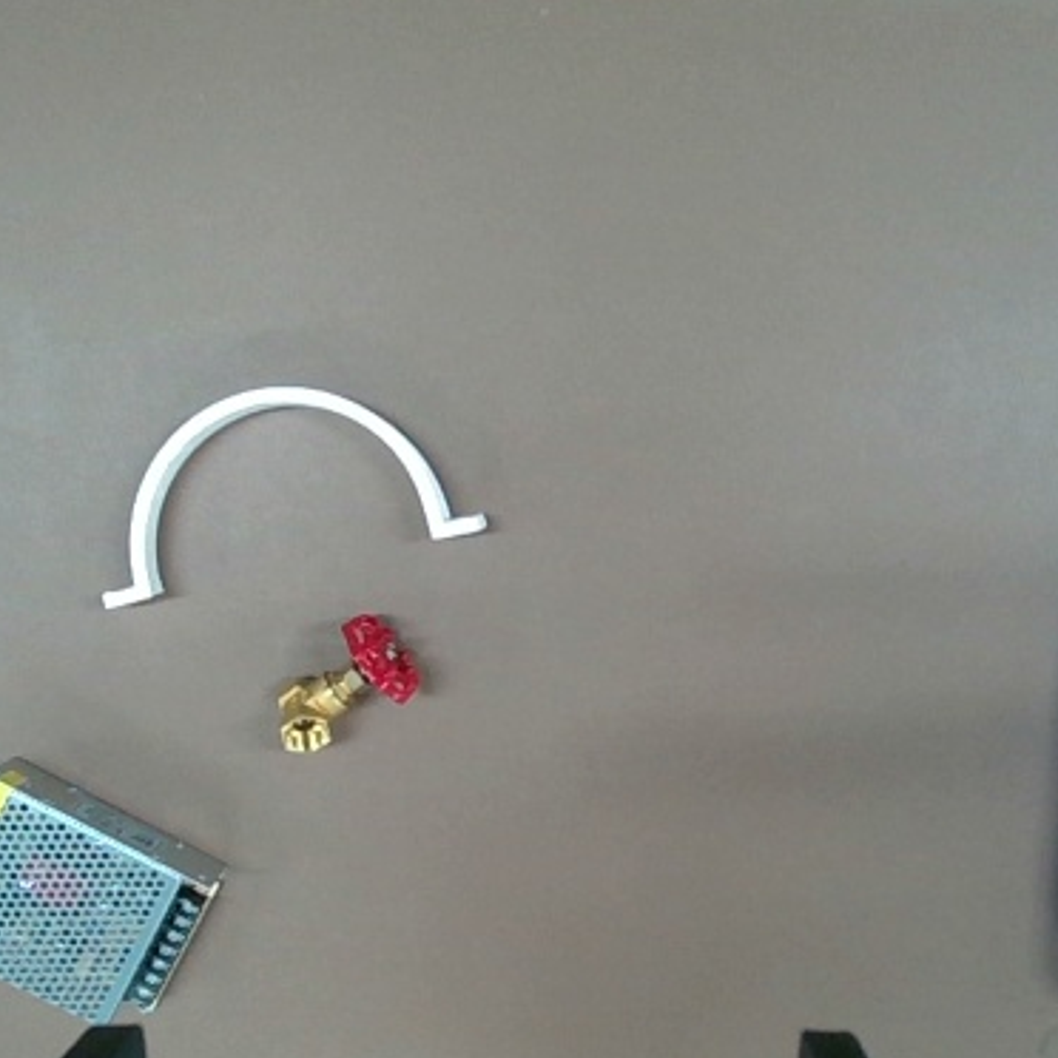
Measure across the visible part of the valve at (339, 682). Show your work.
Actual size ~ 7.1 cm
Opposite edges: (282, 714), (402, 648)
Size in the image = sqrt((402 - 282)**2 + (714 - 648)**2) = 137 px
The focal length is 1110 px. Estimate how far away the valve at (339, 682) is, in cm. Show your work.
Distance = focal length * actual size / size in the image = 1110 * 7.1 / 137 = 57.5 cm
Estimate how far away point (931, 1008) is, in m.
0.64
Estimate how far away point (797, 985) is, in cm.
63.4
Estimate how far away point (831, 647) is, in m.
0.60
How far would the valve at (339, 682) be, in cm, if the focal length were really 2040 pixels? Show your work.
Distance = focal length * actual size / size in the image = 2040 * 7.1 / 137 = 105.7 cm
